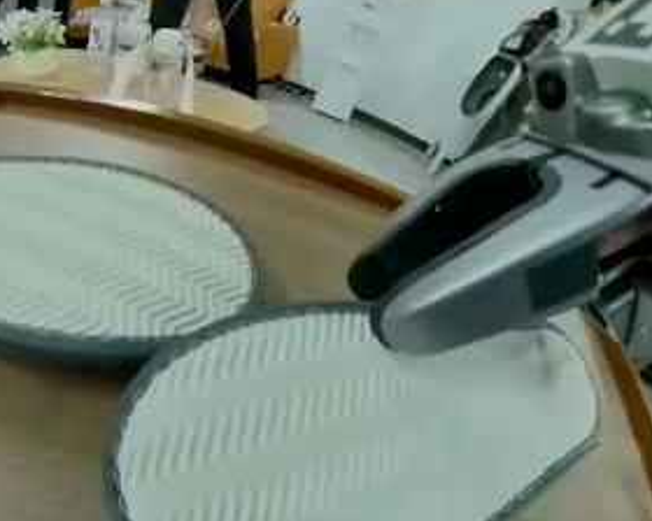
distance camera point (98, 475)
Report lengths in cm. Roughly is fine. That's 9 centimeters.
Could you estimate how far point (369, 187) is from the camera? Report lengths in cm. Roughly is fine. It's 27 centimeters away.
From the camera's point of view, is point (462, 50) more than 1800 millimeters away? yes
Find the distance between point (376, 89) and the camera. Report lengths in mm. I'd say 2870 millimeters.
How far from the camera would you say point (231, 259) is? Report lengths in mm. Somewhere near 161 millimeters.
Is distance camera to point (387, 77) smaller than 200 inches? yes
